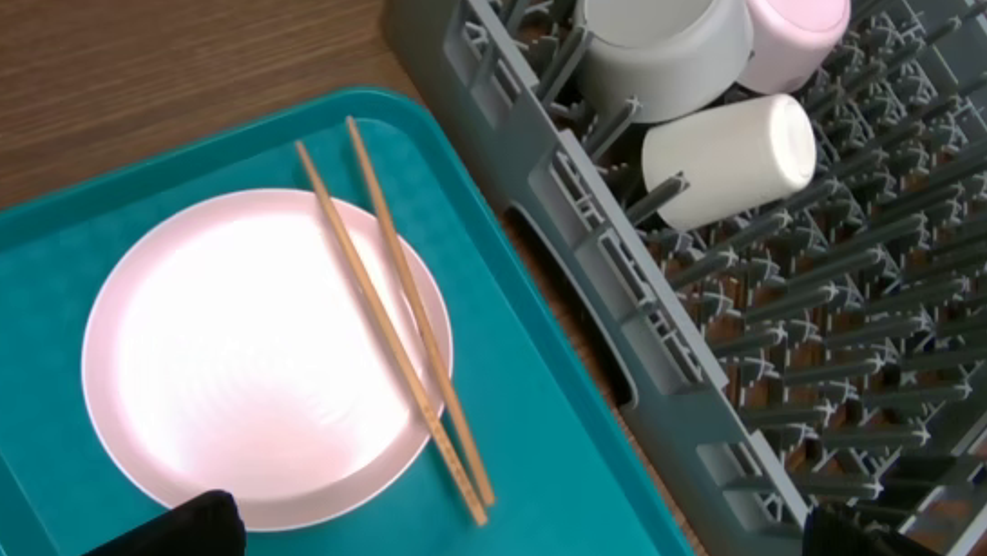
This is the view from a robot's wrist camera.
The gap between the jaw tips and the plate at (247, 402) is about 274 millimetres.
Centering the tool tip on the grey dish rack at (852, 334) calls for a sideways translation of 242 millimetres to the right.
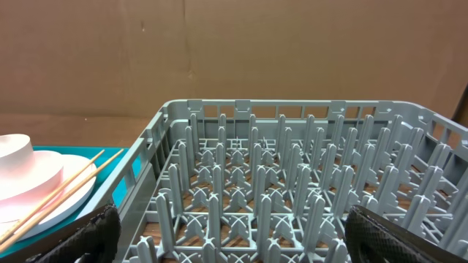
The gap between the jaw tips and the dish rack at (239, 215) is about 230 millimetres.
